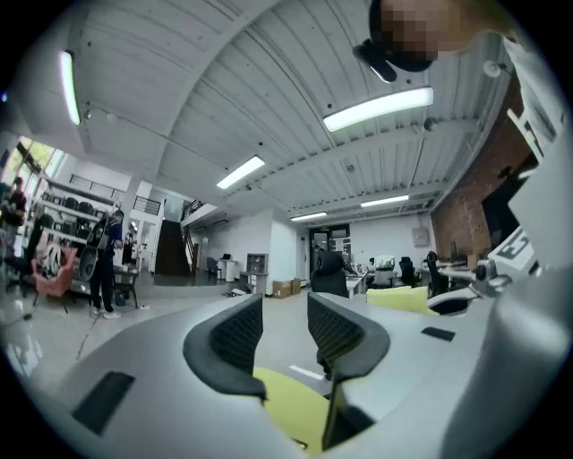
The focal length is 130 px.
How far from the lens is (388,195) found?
2.870 m

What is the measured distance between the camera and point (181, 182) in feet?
9.158

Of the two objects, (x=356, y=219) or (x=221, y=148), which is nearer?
(x=221, y=148)

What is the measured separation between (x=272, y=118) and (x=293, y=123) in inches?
10.96

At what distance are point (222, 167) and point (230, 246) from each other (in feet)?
10.878

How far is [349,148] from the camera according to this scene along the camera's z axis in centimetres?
173.6

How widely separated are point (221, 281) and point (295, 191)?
3.672 metres

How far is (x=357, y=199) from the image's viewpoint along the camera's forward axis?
3362 mm

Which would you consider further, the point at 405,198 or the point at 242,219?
the point at 242,219

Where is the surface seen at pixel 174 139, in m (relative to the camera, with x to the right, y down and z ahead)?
(-1.797, -1.433, 1.568)

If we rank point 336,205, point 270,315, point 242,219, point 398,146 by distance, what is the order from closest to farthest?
point 398,146 → point 270,315 → point 336,205 → point 242,219

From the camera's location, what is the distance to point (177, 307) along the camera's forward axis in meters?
1.942

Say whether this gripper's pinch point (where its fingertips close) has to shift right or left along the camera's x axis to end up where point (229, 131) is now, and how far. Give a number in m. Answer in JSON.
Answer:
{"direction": "left", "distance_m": 0.807}

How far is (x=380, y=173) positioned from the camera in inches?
92.17

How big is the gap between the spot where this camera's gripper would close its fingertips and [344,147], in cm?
229.3

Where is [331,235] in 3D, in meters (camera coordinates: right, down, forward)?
(1.810, 0.297, 5.036)

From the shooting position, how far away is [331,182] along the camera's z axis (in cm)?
285.8

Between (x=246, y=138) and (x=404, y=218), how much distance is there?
199.46 inches

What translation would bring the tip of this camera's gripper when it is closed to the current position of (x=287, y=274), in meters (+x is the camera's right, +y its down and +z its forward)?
(0.087, 1.533, 4.259)

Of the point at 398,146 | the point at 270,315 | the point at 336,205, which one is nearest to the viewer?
the point at 398,146

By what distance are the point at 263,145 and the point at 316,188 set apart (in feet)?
5.593

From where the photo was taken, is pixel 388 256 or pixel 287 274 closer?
pixel 388 256

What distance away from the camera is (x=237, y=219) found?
5.007 metres

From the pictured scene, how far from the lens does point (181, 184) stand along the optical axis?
110.40 inches

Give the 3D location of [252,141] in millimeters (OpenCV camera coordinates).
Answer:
(-505, -1329, 1825)

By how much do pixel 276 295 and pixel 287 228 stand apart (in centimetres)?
226.9

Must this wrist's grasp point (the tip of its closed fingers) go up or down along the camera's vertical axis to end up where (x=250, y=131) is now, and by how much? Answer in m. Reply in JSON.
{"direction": "up", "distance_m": 1.431}
